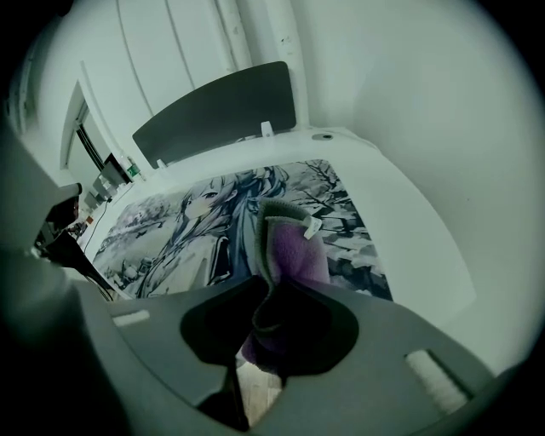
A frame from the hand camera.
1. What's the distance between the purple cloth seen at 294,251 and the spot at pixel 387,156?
Approximately 19.8 inches
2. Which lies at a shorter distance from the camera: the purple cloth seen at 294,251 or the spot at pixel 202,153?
The purple cloth seen at 294,251
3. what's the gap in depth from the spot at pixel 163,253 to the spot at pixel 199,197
Approximately 3.4 inches
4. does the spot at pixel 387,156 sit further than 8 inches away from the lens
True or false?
True
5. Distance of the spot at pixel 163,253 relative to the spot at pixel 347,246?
Approximately 11.0 inches
